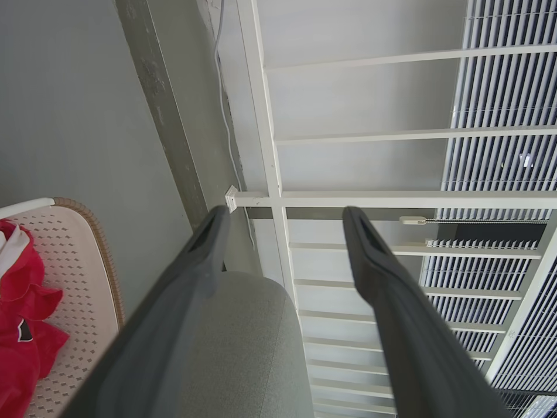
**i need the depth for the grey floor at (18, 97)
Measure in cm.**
Roughly 38.8 cm from the viewpoint.

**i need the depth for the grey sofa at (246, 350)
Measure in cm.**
Roughly 57.5 cm from the viewpoint.

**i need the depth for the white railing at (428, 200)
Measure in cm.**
Roughly 81.6 cm from the viewpoint.

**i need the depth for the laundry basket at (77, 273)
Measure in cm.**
Roughly 40.4 cm from the viewpoint.

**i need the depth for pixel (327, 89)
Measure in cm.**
Roughly 93.2 cm from the viewpoint.

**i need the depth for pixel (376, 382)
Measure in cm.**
Roughly 144.8 cm from the viewpoint.

